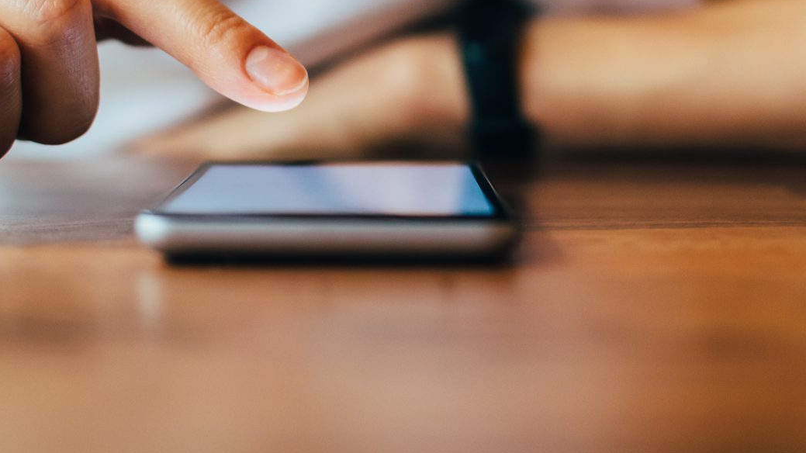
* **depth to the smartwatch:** 0.416 meters
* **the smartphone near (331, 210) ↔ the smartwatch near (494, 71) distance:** 0.171 meters
